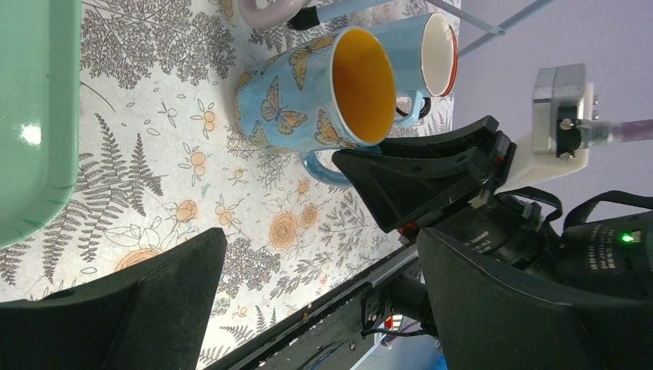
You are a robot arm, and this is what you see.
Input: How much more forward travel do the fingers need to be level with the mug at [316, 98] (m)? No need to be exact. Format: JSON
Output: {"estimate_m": 0.11}
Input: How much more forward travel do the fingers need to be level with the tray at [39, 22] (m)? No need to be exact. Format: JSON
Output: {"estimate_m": 0.11}
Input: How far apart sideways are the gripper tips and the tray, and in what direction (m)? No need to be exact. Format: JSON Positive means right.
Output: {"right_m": -0.16}
